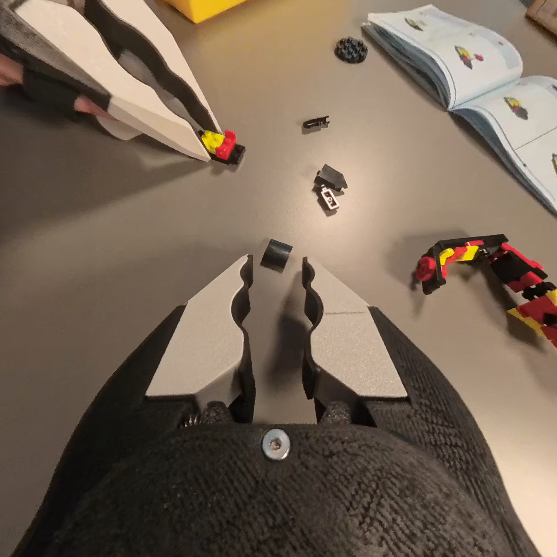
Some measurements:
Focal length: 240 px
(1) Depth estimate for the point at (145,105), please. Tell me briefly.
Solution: The point at (145,105) appears at a camera distance of 14.1cm.
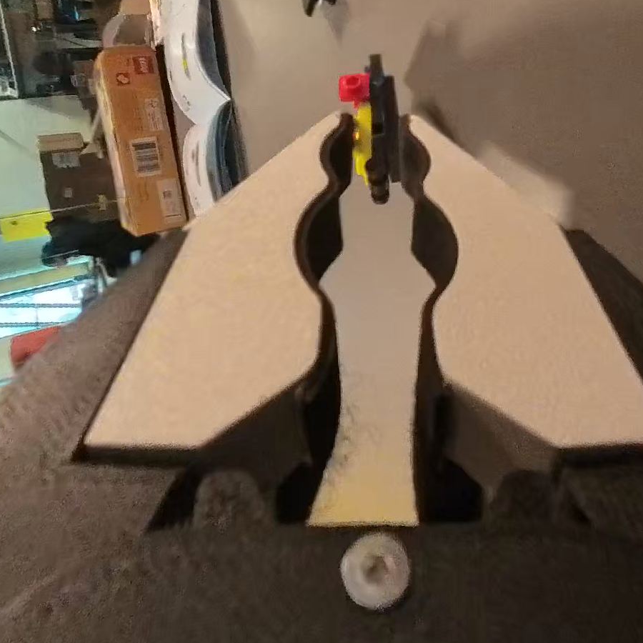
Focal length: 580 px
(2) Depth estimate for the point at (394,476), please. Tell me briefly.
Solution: The point at (394,476) appears at a camera distance of 23.5cm.
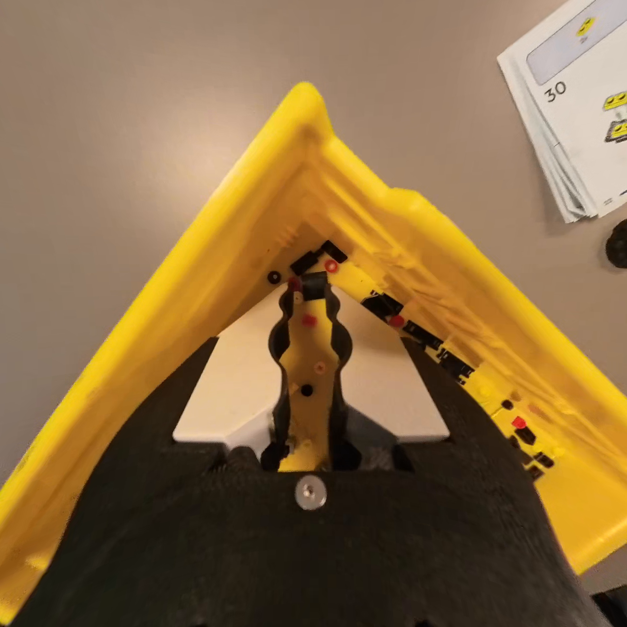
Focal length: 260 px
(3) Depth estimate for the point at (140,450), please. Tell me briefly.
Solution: The point at (140,450) appears at a camera distance of 6.0cm.
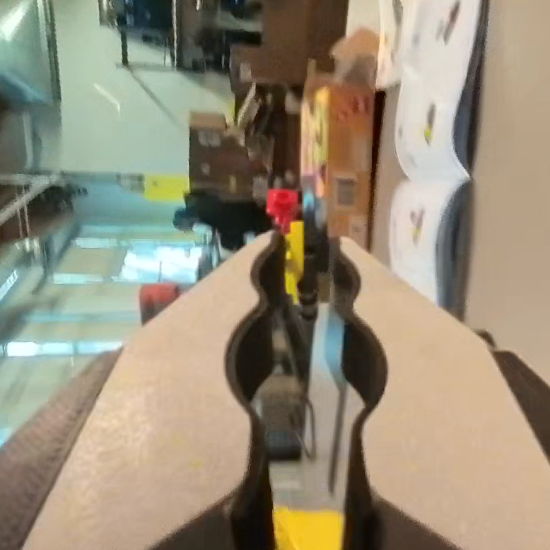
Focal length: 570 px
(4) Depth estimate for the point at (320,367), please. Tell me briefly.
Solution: The point at (320,367) appears at a camera distance of 76.2cm.
